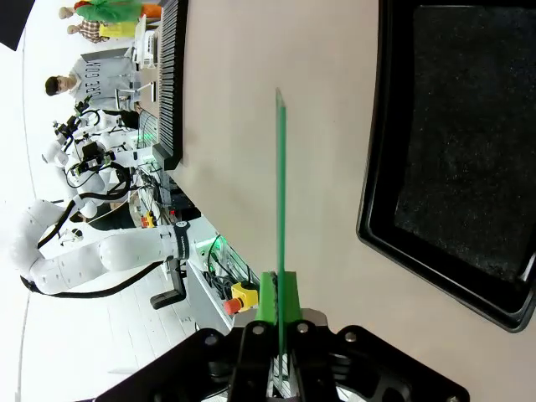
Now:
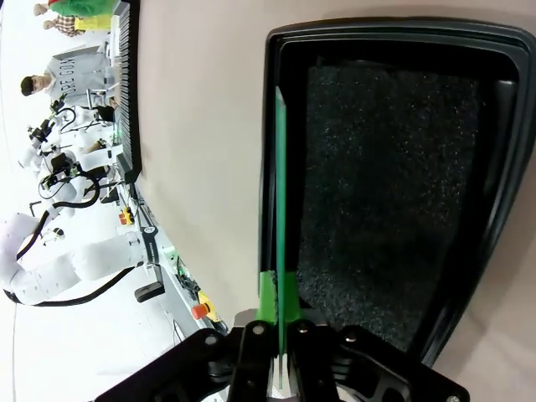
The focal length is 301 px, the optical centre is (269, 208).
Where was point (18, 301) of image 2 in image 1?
[37, 289]
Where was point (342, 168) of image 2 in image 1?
[454, 86]
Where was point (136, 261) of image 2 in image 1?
[166, 255]
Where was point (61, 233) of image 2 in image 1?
[80, 234]
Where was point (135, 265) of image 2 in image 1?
[164, 260]
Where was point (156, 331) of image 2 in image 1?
[169, 338]
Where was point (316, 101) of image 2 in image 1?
[426, 36]
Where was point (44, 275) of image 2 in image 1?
[68, 264]
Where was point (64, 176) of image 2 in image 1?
[95, 164]
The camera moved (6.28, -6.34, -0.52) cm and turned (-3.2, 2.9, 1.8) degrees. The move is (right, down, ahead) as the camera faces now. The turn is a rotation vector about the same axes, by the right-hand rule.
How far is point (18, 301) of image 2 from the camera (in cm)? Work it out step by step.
Match in image 1: (37, 289)
Lens distortion: too large to triangulate
Estimated depth ~ 70.3 cm
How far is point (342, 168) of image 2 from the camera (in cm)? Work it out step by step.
Match in image 1: (454, 86)
Lens distortion: too large to triangulate
Estimated depth ~ 15.0 cm
